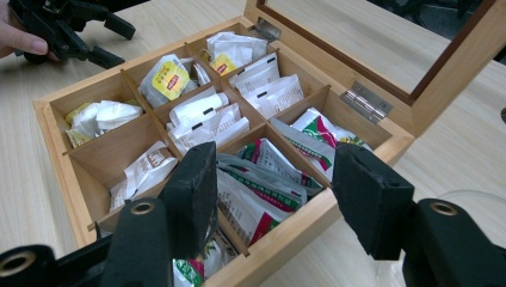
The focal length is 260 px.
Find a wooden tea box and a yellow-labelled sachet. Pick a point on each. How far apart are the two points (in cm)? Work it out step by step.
Wooden tea box: at (363, 99), depth ≈ 21.7 cm
Yellow-labelled sachet: at (171, 79), depth ≈ 23.3 cm
Difference across the image ≈ 16.8 cm
Depth difference = 23.3 − 21.7 = 1.6 cm
Total distance = √(difference across the image² + depth difference²) = √(16.8² + 1.6²) = 16.9 cm
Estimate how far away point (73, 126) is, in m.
0.242
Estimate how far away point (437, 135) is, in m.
0.285
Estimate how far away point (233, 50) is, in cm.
27.0
